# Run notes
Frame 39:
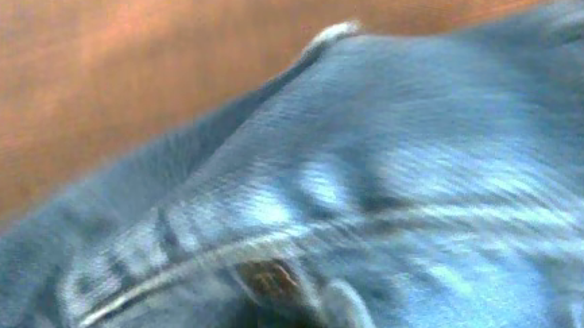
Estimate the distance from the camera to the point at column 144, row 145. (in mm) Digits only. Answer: 250
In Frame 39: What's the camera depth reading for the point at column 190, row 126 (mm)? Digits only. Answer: 251
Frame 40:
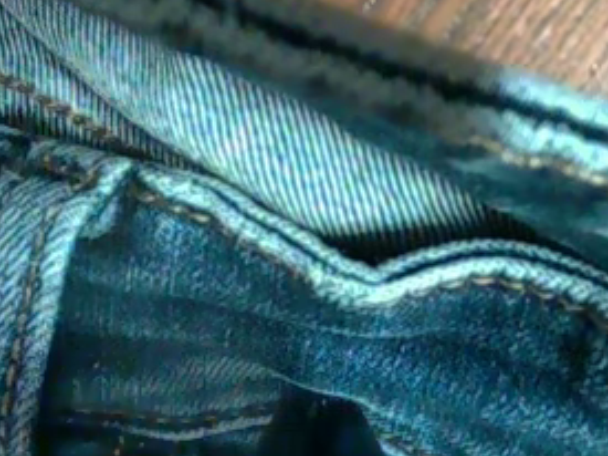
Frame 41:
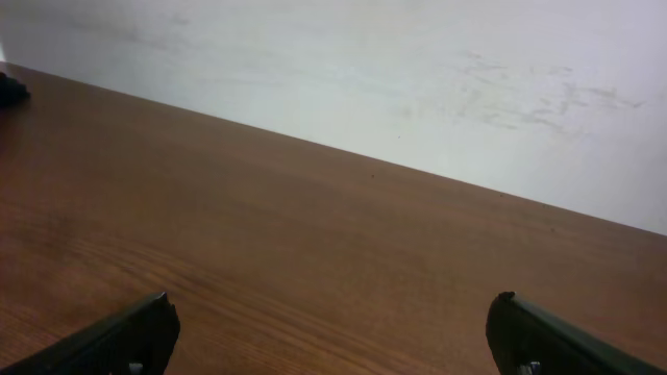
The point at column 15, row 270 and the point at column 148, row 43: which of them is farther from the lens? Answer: point at column 148, row 43
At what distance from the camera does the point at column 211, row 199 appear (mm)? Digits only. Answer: 444
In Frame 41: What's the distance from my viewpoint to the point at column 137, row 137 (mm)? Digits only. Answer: 569
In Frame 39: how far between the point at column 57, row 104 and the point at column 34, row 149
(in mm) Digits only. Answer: 30
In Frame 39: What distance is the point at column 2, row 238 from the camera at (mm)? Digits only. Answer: 239
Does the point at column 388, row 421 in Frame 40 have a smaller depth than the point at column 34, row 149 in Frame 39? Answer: yes
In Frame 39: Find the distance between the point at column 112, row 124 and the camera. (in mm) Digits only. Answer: 255
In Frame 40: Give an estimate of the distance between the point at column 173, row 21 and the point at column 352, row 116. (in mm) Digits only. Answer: 26
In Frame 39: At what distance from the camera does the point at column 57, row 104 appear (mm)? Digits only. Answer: 260
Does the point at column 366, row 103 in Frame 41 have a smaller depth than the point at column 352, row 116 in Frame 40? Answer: no
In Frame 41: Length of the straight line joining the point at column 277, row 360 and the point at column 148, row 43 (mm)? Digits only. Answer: 679
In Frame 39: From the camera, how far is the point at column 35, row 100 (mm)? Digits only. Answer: 262
